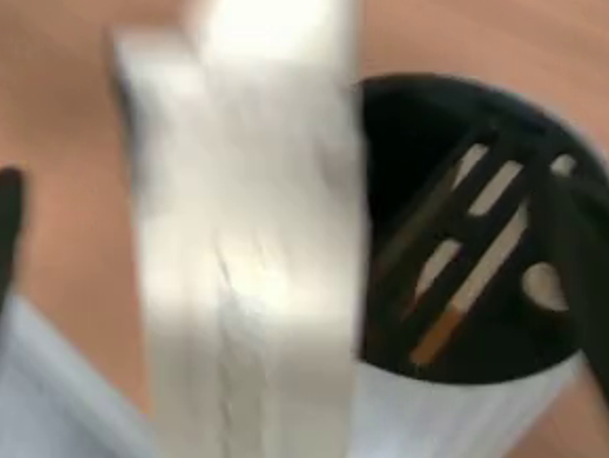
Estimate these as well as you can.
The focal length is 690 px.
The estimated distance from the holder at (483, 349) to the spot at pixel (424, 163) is 9.9 centimeters.
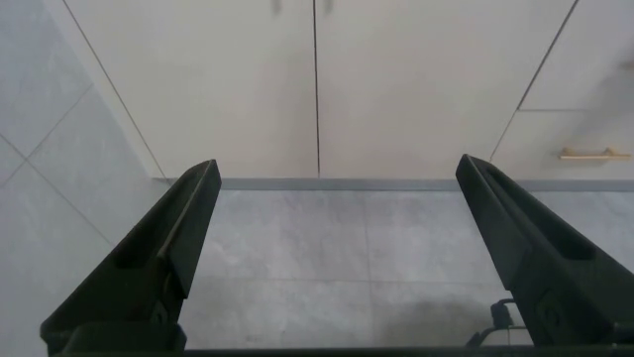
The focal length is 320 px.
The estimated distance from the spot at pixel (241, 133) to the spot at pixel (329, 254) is 40.0 centimeters.
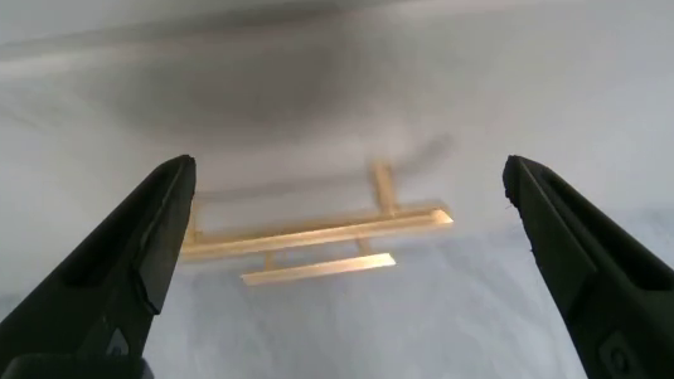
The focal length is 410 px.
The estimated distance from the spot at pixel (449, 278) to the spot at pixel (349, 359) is 20.8 centimeters.
